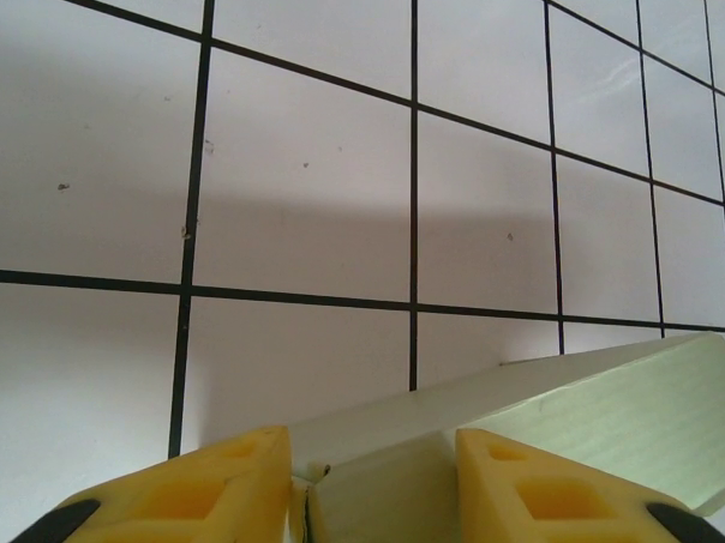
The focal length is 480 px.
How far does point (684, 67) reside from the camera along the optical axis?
0.37 meters

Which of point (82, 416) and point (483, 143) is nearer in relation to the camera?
point (82, 416)

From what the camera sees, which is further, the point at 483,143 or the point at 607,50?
the point at 607,50

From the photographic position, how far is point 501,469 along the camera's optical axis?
2.87 inches

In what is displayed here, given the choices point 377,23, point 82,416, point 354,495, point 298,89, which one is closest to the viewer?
point 354,495

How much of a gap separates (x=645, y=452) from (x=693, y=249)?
0.29 m

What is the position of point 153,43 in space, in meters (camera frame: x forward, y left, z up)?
(0.179, 0.079, 0.086)

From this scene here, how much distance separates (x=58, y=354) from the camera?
0.493 feet

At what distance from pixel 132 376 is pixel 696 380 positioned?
0.18 metres

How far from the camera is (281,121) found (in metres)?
0.20

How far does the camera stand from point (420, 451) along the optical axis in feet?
0.28

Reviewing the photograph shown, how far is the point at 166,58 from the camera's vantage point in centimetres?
18.0

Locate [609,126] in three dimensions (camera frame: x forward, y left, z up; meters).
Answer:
(0.313, -0.163, 0.096)

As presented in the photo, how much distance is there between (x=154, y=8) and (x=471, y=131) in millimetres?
156

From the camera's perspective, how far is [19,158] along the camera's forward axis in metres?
0.15

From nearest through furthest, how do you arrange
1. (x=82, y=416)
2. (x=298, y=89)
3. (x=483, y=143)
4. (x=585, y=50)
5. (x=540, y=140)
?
(x=82, y=416), (x=298, y=89), (x=483, y=143), (x=540, y=140), (x=585, y=50)

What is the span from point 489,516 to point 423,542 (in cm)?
1.7

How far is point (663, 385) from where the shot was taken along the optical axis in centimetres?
13.2

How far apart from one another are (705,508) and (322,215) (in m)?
0.16

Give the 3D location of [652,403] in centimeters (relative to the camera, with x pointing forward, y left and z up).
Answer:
(12.8, -7.9, -3.6)

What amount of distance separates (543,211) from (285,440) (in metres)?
0.23

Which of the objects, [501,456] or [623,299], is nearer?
[501,456]

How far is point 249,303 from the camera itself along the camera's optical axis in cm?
18.2
